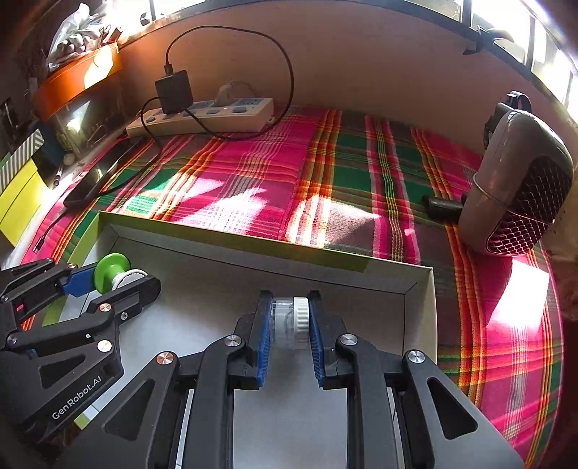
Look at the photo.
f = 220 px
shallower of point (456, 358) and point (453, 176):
Point (456, 358)
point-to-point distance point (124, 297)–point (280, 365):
9.7 centimetres
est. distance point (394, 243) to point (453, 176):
16.5 centimetres
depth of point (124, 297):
10.0 centimetres
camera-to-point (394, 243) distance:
15.5 centimetres
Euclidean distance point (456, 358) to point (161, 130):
43.1 centimetres
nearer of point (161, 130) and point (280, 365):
Point (280, 365)
